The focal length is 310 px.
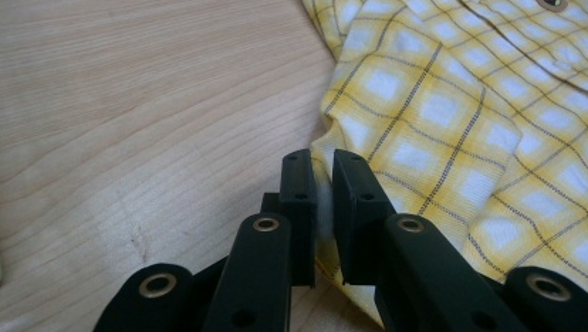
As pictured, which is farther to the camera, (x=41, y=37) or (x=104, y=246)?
(x=41, y=37)

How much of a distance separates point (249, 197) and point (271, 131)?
3.7 centimetres

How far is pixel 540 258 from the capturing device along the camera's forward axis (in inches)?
5.23

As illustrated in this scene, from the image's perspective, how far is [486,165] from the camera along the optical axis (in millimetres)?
129

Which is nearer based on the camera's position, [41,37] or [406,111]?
[406,111]

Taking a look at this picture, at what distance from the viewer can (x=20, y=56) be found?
0.511 ft

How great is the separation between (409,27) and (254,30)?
0.090m

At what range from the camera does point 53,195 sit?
0.401ft

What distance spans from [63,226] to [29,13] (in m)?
0.136

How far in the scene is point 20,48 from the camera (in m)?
0.158

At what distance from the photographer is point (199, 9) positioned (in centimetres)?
19.2

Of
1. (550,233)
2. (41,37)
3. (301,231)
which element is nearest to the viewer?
(301,231)

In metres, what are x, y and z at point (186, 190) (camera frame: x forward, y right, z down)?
(0.130, -0.045, 0.011)

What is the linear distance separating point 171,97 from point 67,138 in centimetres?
4.9

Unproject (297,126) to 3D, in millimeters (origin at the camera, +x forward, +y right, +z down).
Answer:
(155, 2, -20)

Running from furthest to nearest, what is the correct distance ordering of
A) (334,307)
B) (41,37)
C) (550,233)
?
(41,37), (550,233), (334,307)

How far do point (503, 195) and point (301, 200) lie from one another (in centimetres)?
12.0

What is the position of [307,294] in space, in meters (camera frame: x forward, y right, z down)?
(0.112, 0.005, 0.047)

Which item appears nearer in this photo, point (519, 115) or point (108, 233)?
point (108, 233)

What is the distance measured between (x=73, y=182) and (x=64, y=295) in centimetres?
4.5

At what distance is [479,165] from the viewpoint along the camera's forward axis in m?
0.128

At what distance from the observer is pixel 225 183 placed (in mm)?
134

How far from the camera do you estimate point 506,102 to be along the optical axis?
7.16 inches
